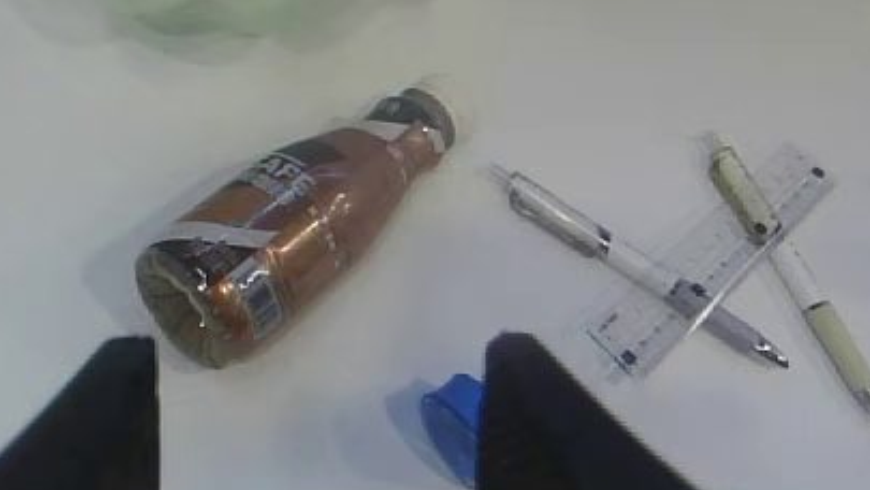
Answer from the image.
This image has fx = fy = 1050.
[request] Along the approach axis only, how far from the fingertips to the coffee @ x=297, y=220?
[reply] 25.6 cm
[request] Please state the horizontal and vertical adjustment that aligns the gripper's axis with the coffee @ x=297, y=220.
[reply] Left 0.6 cm, then down 10.0 cm
